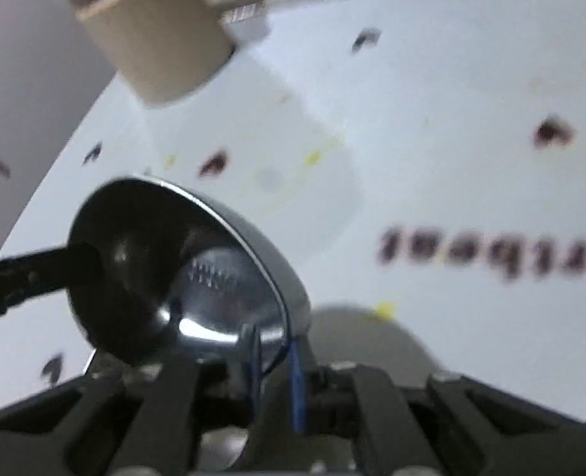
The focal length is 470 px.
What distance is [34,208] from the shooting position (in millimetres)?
556

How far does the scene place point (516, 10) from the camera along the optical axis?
388 mm

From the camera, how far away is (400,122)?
0.368 metres

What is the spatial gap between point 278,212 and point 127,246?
0.593 ft

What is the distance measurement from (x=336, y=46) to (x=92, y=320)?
38.2 centimetres

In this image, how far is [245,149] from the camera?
0.430m

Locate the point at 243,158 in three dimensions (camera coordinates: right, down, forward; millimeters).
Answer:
(-45, -72, 423)

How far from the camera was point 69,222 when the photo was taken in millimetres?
494

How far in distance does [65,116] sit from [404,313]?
111.9cm

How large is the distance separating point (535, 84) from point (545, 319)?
0.199 metres

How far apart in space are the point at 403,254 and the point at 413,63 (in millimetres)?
201

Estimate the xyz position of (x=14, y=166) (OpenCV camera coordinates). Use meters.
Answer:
(-0.687, -0.176, 1.016)

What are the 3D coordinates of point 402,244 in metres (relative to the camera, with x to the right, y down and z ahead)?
(0.072, 0.004, 0.307)

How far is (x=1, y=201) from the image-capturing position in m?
1.003

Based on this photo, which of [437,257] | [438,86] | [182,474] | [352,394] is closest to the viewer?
[182,474]

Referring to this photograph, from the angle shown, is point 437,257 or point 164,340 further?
point 437,257

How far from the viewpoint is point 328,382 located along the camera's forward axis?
9.2 centimetres

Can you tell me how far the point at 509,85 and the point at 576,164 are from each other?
3.83 inches

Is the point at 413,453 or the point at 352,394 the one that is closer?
the point at 413,453

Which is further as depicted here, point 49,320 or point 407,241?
point 49,320

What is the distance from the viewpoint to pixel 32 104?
102.7 centimetres

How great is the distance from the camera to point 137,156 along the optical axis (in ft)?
1.663

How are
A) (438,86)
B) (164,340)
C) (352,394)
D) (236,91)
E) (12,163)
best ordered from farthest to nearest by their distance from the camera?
(12,163) > (236,91) > (438,86) > (164,340) > (352,394)
